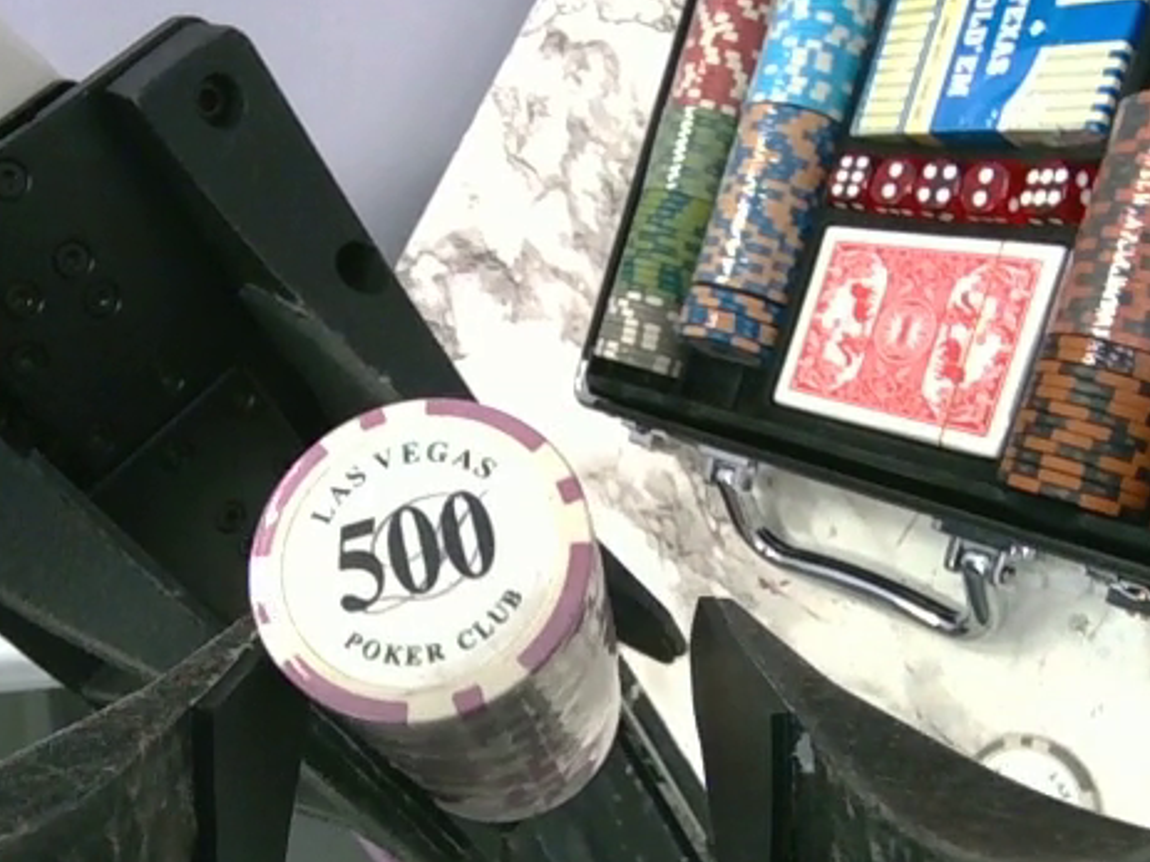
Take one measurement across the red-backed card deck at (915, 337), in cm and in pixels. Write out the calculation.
Actual size: about 6.5 cm
Edge pixels: (890, 434), (942, 237)
Apparent size = sqrt((942 - 890)^2 + (434 - 237)^2) = 204 px
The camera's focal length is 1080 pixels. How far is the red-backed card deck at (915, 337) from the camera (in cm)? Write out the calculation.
Distance from the camera = focal length * actual size / apparent size = 1080 * 6.5 / 204 = 34.4 cm
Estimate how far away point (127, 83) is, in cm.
16.0
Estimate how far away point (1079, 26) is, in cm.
31.7
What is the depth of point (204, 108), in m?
0.165
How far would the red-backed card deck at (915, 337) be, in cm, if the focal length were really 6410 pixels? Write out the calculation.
Distance from the camera = focal length * actual size / apparent size = 6410 * 6.5 / 204 = 204.2 cm
